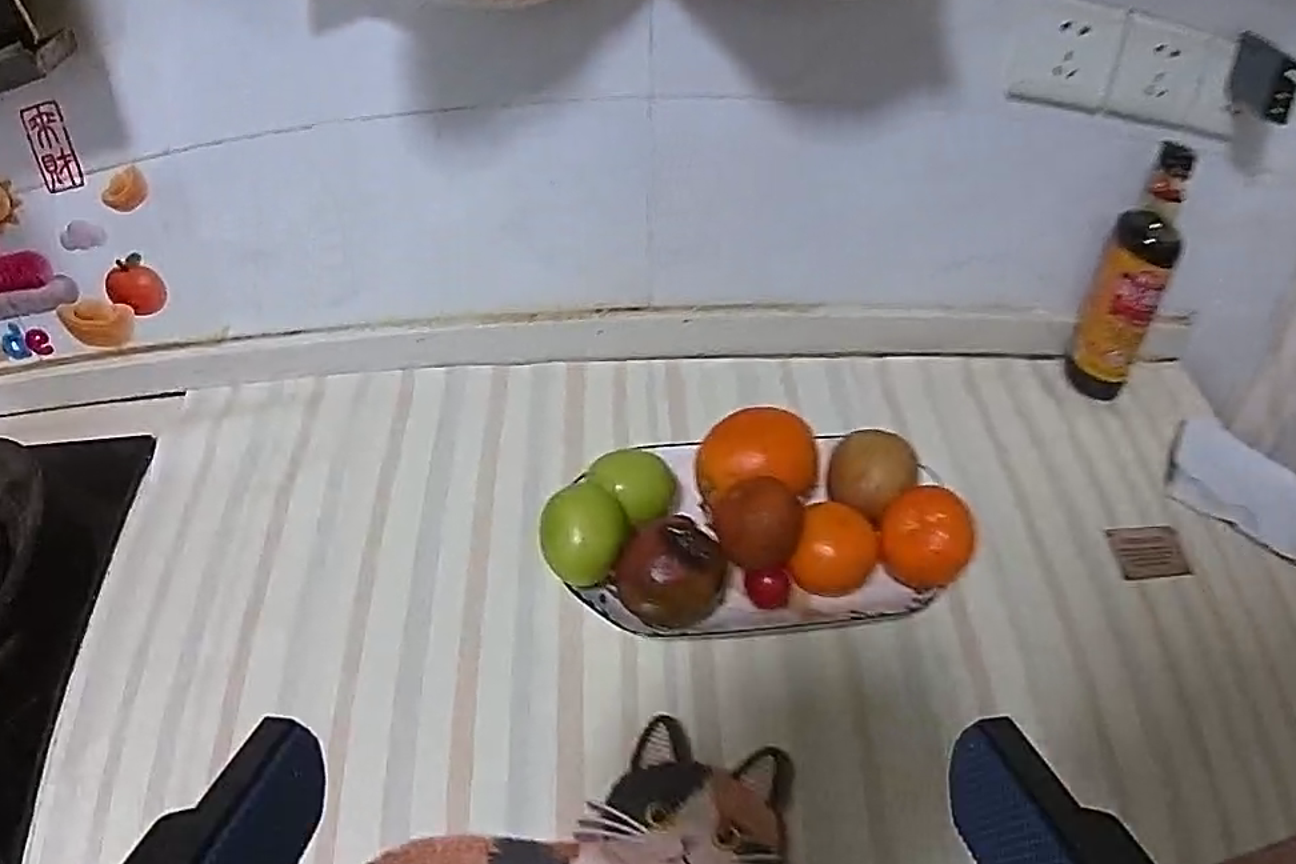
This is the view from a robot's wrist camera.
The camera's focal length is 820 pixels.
<question>Tell me if the brown fuzzy fruit @ (x=756, y=515) is wider than 0.085 metres.
[A] No
[B] Yes</question>
<answer>A</answer>
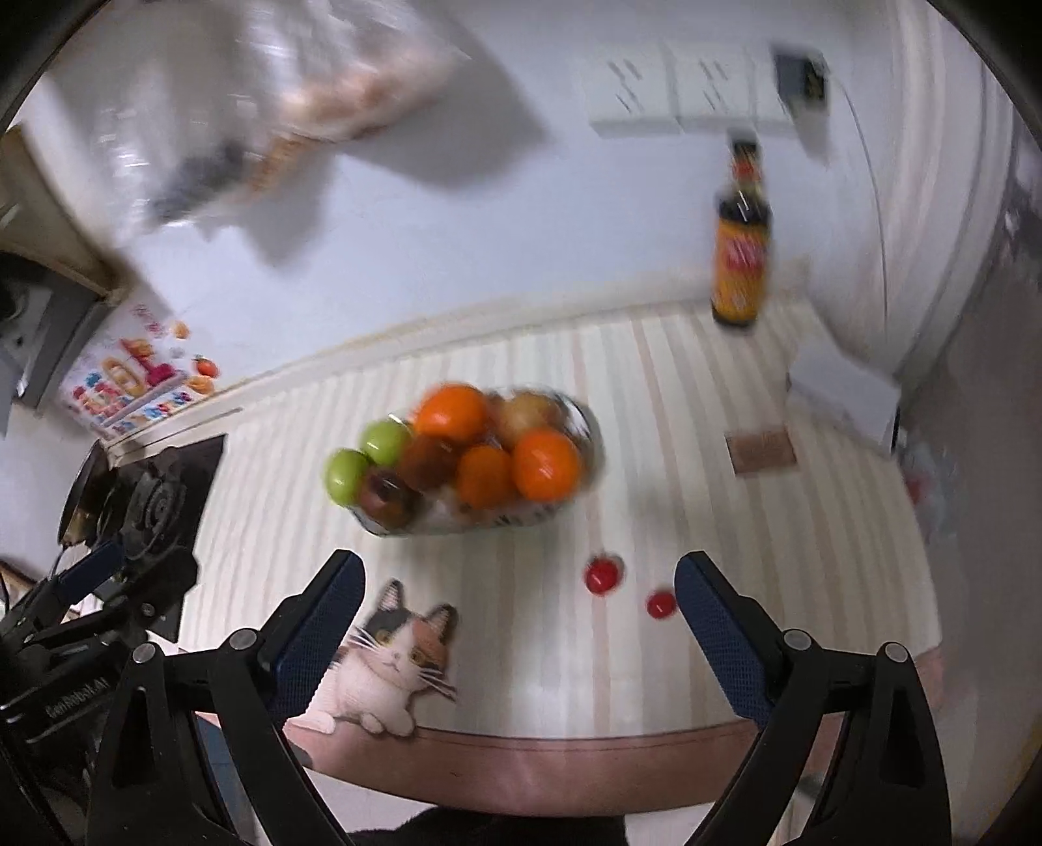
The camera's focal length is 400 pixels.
<question>Tell me if the large glossy orange @ (x=548, y=462) is wider than 0.095 metres.
[A] Yes
[B] No</question>
<answer>B</answer>
